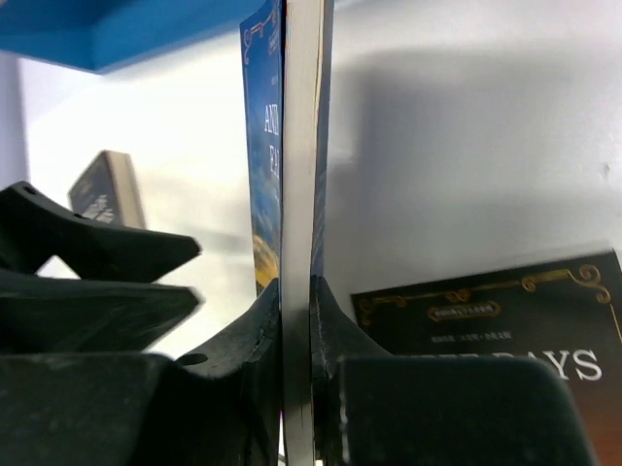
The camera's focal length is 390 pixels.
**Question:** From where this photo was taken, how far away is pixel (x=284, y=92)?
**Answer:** Approx. 9.5 cm.

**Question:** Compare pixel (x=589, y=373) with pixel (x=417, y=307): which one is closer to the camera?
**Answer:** Pixel (x=589, y=373).

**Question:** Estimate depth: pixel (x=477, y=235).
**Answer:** Approx. 20.6 cm.

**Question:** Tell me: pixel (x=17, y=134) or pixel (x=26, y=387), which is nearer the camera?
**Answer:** Pixel (x=26, y=387).

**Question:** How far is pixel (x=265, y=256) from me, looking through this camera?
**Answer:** Approx. 20.2 cm.

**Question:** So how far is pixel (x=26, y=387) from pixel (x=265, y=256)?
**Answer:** Approx. 16.9 cm.

